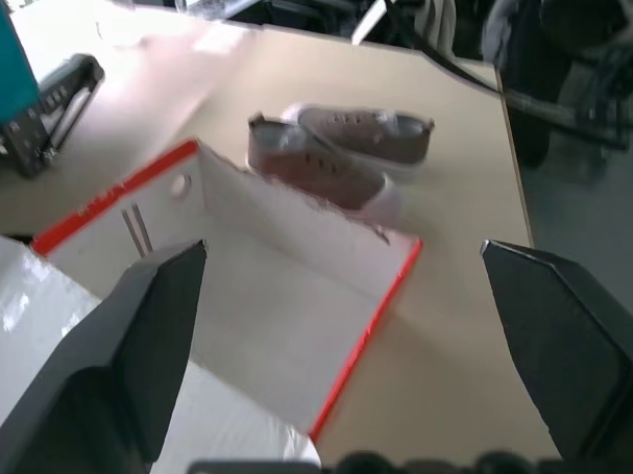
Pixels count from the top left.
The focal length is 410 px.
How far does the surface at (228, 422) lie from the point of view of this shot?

0.183 m

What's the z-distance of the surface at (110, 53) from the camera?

0.585 m

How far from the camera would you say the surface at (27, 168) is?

0.380 m

